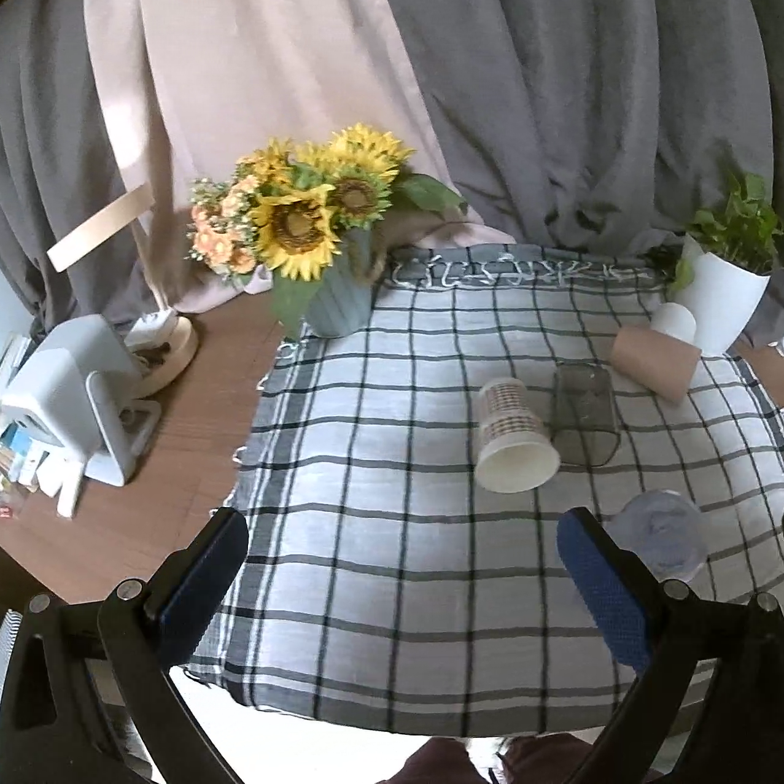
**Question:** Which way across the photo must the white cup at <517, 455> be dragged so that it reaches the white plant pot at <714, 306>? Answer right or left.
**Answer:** right

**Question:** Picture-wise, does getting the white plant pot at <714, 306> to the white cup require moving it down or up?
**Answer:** down

